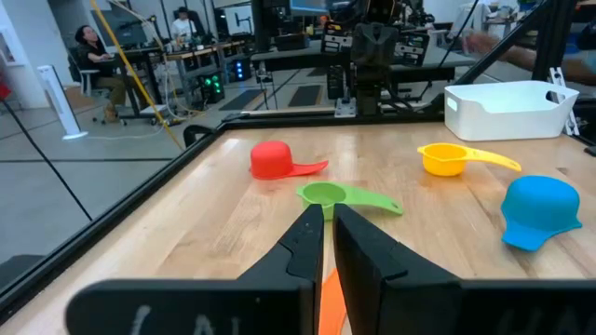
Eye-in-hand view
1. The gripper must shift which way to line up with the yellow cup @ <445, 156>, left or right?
right
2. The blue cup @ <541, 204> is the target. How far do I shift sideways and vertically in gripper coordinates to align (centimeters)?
right by 25.5 centimeters and down by 9.2 centimeters
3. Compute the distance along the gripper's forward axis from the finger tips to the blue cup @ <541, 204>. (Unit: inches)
7.9 inches
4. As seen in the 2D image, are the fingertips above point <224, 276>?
yes
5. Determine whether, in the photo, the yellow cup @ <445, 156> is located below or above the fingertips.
above
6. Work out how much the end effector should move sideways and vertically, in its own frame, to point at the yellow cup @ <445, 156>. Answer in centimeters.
right by 21.5 centimeters and down by 8.5 centimeters
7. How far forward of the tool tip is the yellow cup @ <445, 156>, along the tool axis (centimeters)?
35.2 centimeters
